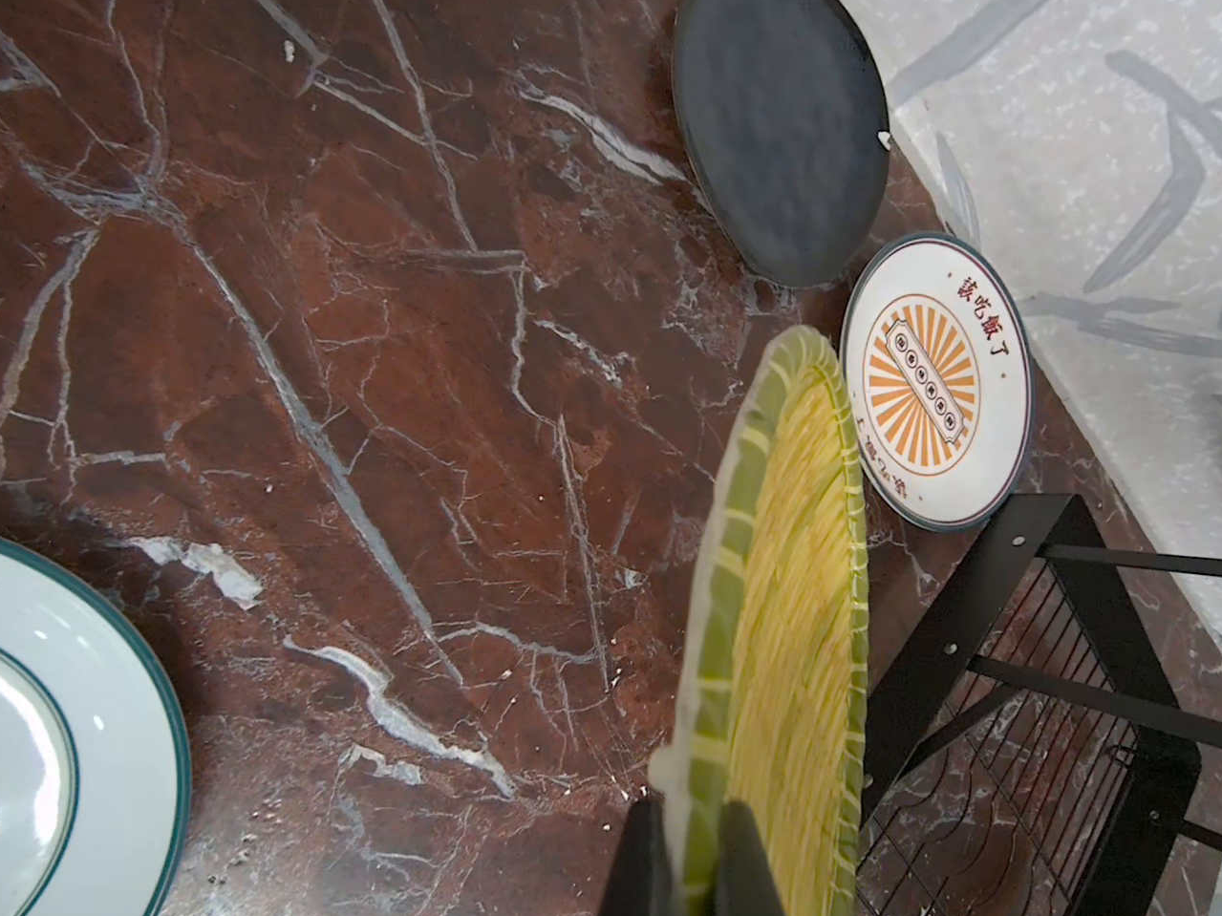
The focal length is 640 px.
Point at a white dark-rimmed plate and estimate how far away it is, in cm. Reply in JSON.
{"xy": [931, 344], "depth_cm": 47.9}
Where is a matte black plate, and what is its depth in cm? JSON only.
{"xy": [778, 85], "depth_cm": 41.1}
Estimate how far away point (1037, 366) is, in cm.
55.5
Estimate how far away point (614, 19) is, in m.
0.368
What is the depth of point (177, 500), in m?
0.262
